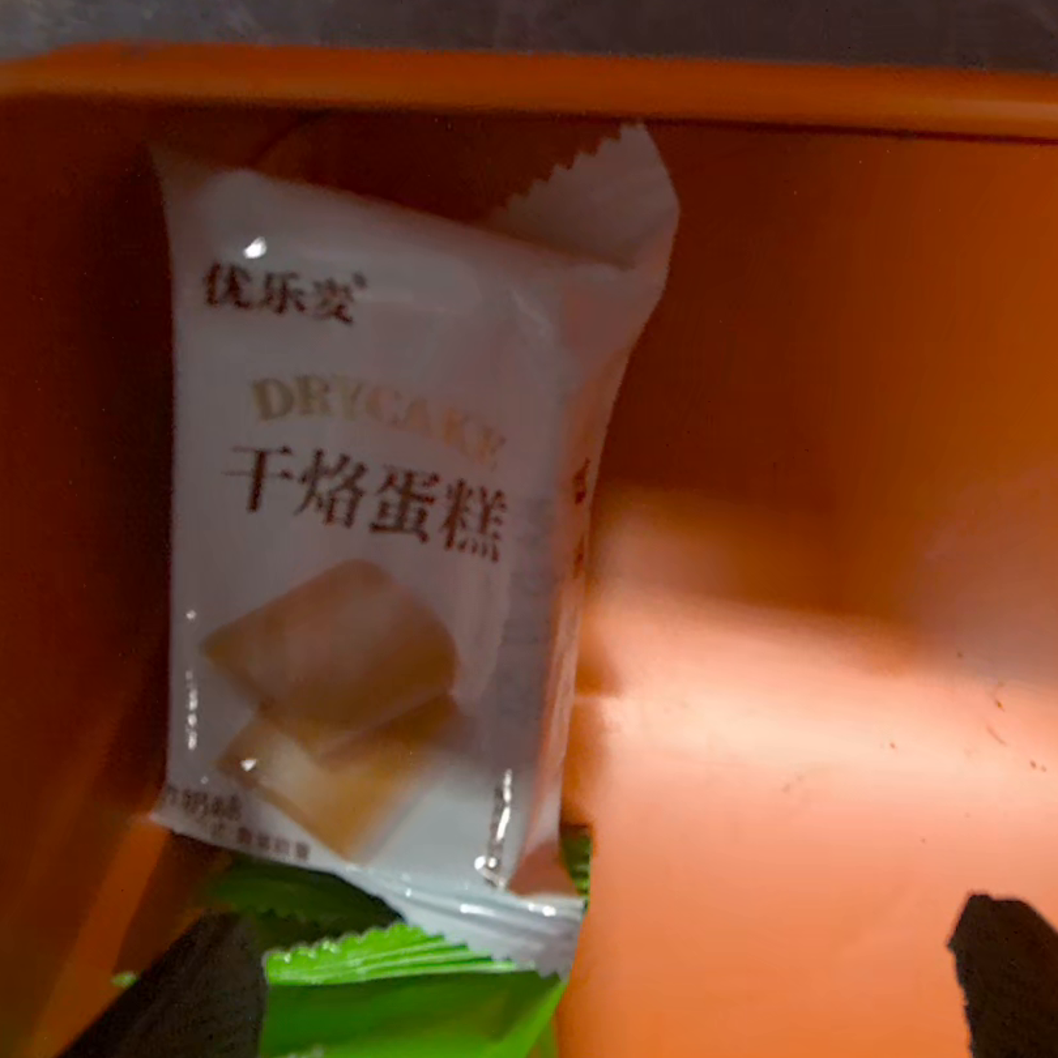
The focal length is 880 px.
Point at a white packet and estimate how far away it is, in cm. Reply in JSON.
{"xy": [400, 350], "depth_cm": 8.7}
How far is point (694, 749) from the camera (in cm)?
12.8
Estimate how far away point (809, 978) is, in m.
0.135
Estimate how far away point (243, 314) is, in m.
0.087
